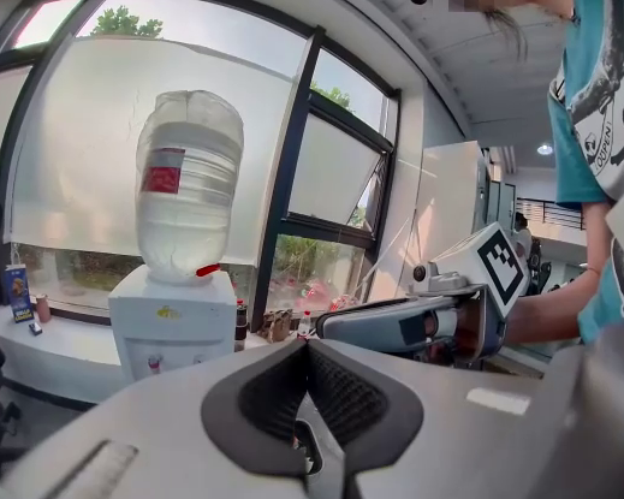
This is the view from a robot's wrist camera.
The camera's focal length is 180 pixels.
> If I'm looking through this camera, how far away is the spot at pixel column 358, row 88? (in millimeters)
1244 millimeters.
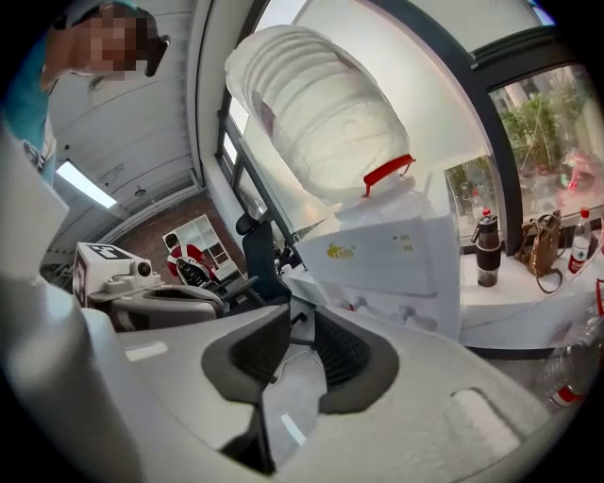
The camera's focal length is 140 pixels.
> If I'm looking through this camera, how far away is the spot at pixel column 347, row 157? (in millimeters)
184 millimeters.
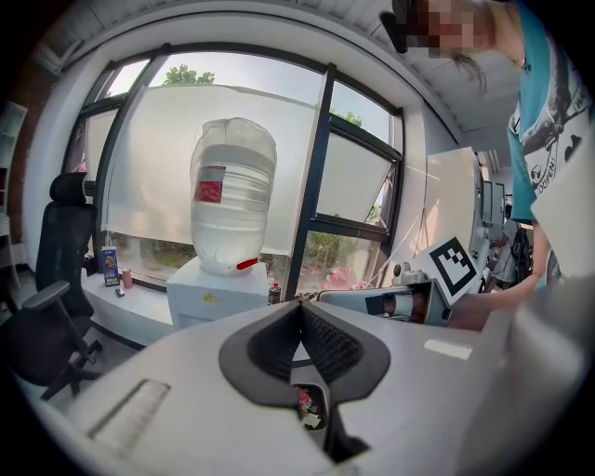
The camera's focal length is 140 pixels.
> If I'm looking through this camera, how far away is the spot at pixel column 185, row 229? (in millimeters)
805 millimeters.
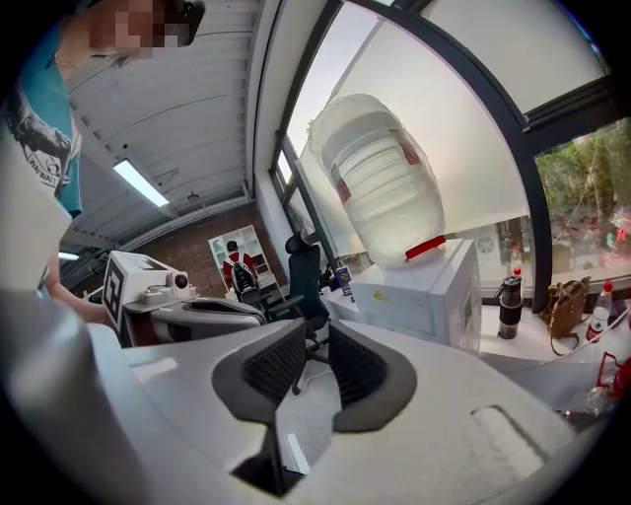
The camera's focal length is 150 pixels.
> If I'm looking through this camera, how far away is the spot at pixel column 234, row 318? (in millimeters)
105 millimeters.
